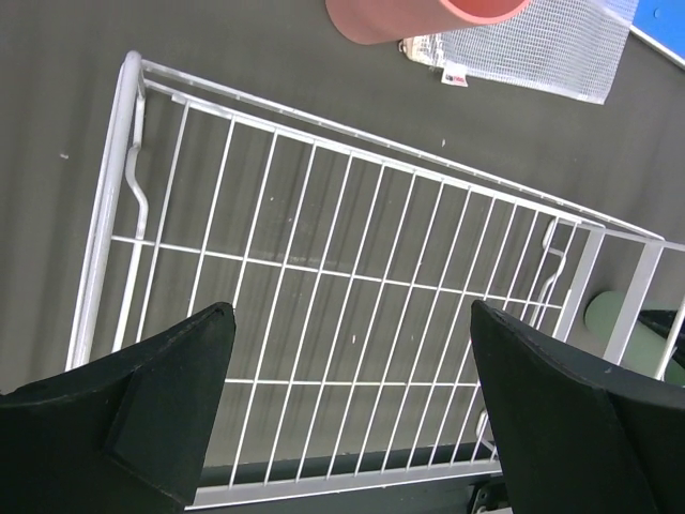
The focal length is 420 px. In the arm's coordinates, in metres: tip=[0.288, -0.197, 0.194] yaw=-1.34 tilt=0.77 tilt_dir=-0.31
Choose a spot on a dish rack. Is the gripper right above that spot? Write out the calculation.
Dish rack: pixel (350, 243)
Spot straight below the gripper: (244, 234)
Offset right in the image ~ 0.085 m
Offset up in the image ~ -0.015 m
Image right, in the arm's axes = (cos(yaw), sin(yaw)) = (cos(-1.34), sin(-1.34)) = (0.229, -0.973)
Image up, in the arm's axes = (-sin(yaw), cos(yaw)) = (0.973, 0.229)
Move = offset right * image right + offset up * image up = 0.085 * (0.229, -0.973) + (-0.015) * (0.973, 0.229) = (0.005, -0.086) m
Target = tip + move = (0.288, -0.197) + (0.005, -0.086) = (0.293, -0.283) m
Distance to move = sqrt(0.005**2 + (-0.086)**2) = 0.086 m
Lined up (within 0.02 m)? 0.086 >= 0.02, so no
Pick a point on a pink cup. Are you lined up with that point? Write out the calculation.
Pink cup: pixel (367, 21)
Spot straight below the gripper: (244, 234)
Offset right in the image ~ 0.073 m
Offset up in the image ~ 0.136 m
Image right, in the arm's axes = (cos(yaw), sin(yaw)) = (cos(-1.34), sin(-1.34)) = (0.229, -0.973)
Image up, in the arm's axes = (-sin(yaw), cos(yaw)) = (0.973, 0.229)
Move = offset right * image right + offset up * image up = 0.073 * (0.229, -0.973) + 0.136 * (0.973, 0.229) = (0.149, -0.040) m
Target = tip + move = (0.288, -0.197) + (0.149, -0.040) = (0.437, -0.237) m
Distance to move = sqrt(0.149**2 + (-0.040)**2) = 0.154 m
Lined up (within 0.02 m)? 0.154 >= 0.02, so no
